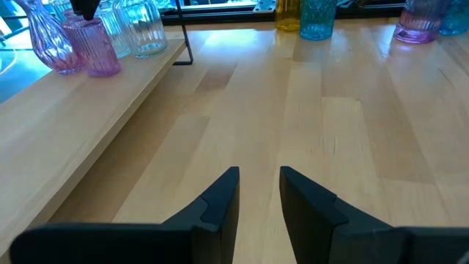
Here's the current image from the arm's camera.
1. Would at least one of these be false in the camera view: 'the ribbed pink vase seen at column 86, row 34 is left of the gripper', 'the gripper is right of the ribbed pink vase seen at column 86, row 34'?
no
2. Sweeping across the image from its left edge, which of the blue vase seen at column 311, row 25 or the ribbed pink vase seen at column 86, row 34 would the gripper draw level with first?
the ribbed pink vase
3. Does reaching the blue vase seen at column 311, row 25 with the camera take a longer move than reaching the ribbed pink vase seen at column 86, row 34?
yes
